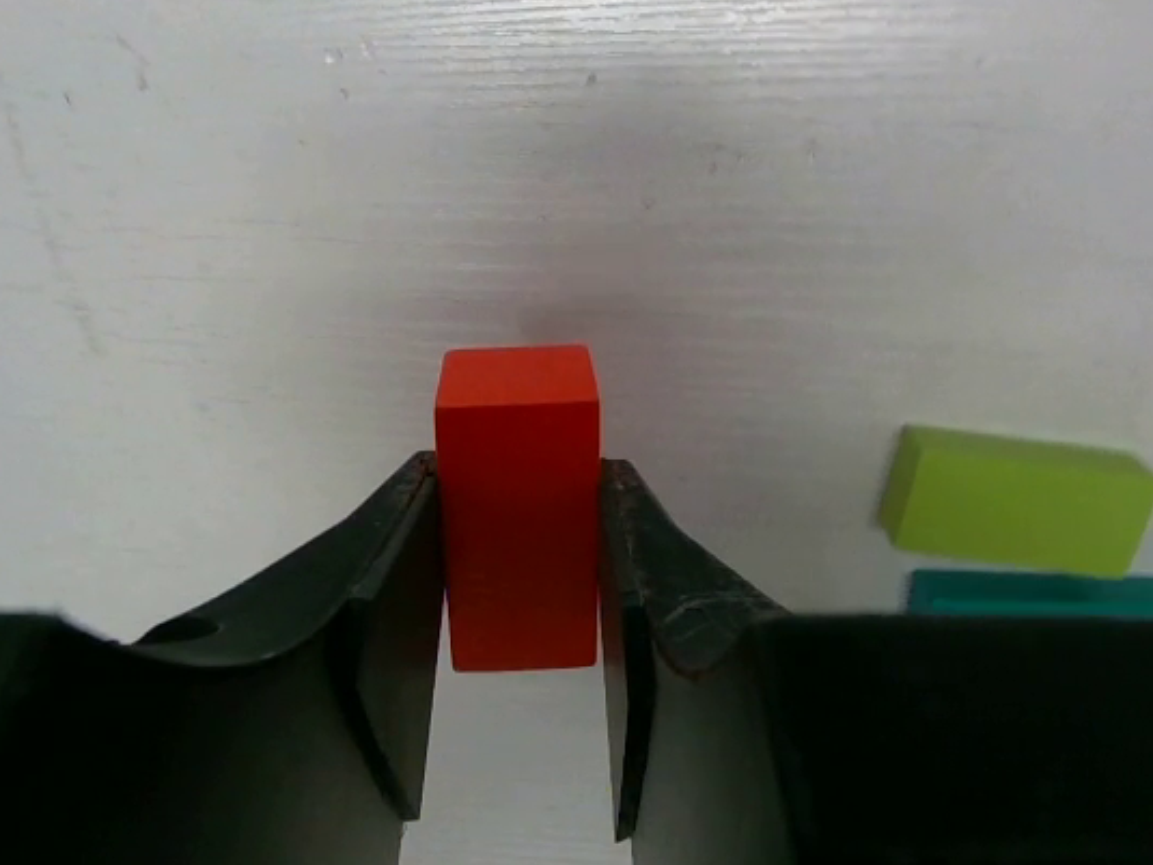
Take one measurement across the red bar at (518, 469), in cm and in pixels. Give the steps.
True span ≈ 5.3 cm
Opposite edges: (514, 347), (527, 669)
Span in pixels = √((527 - 514)² + (669 - 347)²) = 322 px
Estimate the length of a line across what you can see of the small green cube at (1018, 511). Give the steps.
True span ≈ 2.6 cm
Opposite edges: (1012, 563), (1027, 441)
Span in pixels = √((1027 - 1012)² + (563 - 441)²) = 123 px
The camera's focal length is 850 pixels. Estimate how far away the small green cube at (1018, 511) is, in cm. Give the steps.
Depth = focal length · true span / span in pixels = 850 · 2.6 / 123 = 18.0 cm
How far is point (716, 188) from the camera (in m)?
0.172
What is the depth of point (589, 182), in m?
0.174
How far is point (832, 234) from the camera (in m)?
0.173
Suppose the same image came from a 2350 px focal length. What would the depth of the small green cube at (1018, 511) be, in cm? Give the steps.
Depth = focal length · true span / span in pixels = 2350 · 2.6 / 123 = 49.7 cm
